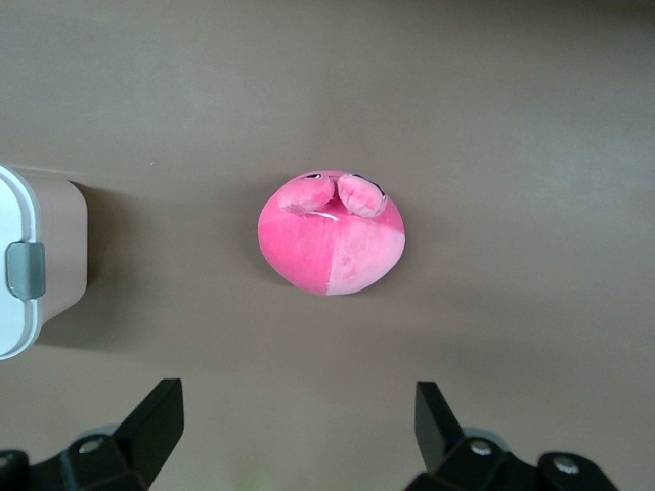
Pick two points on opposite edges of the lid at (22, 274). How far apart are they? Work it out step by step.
Actual span ~ 20.4 cm
Edges: (22, 178), (22, 350)
Apparent span = 350 - 178 = 172 px
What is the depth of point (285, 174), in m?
0.564
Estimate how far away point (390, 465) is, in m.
0.637
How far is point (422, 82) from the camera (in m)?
0.539
